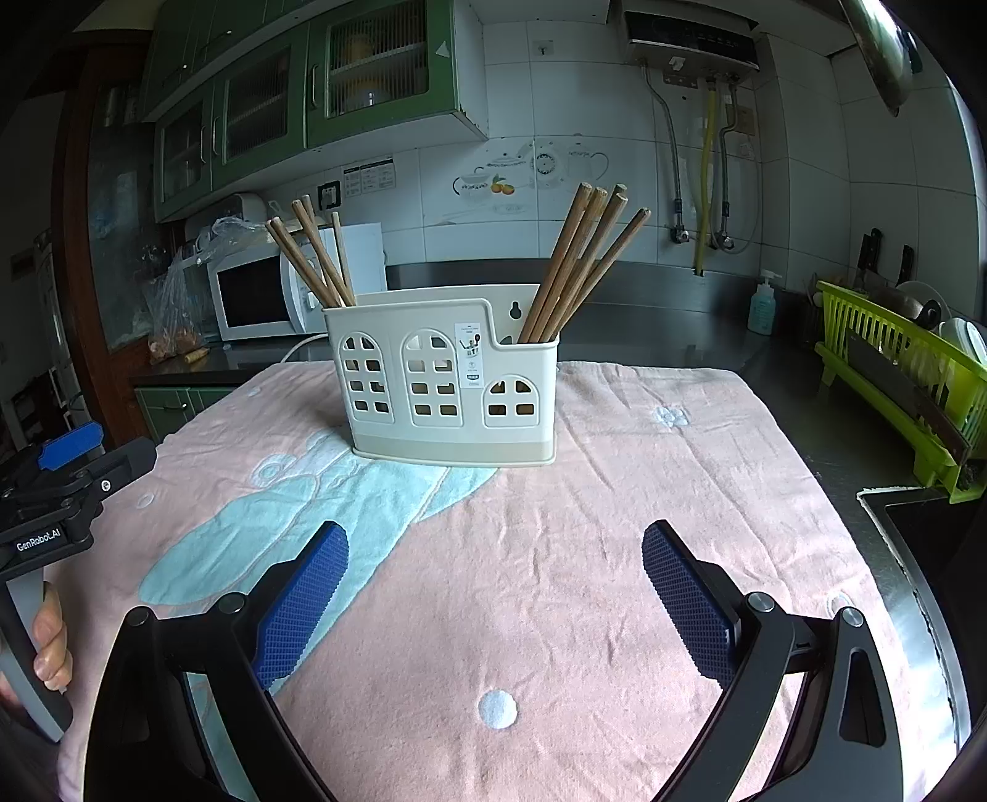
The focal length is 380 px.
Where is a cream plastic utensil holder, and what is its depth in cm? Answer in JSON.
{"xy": [430, 393], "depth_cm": 30.4}
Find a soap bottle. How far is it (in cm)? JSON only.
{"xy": [762, 301], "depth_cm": 72.8}
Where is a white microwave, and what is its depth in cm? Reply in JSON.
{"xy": [258, 290], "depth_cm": 78.8}
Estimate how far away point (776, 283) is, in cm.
71.9
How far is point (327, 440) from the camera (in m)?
0.380
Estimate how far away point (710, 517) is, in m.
0.247
